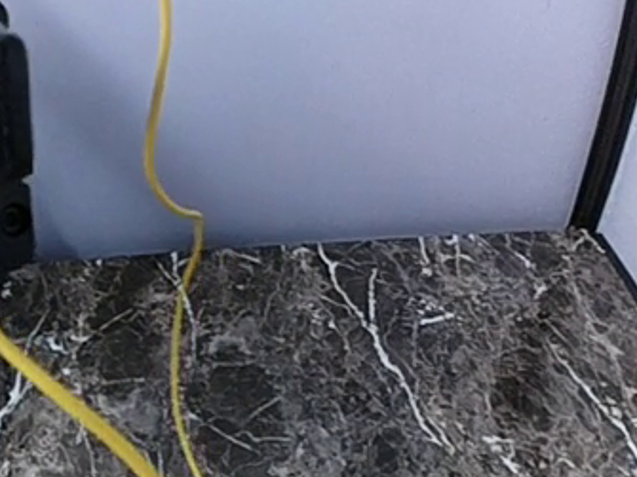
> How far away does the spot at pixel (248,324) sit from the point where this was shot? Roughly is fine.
Looks like 63 cm.
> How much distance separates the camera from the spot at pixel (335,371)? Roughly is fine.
I'd say 58 cm.
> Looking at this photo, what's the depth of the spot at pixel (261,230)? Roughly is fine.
It's roughly 78 cm from the lens.
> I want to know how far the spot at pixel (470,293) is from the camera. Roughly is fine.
I'd say 68 cm.
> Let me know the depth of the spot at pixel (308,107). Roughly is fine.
Roughly 69 cm.
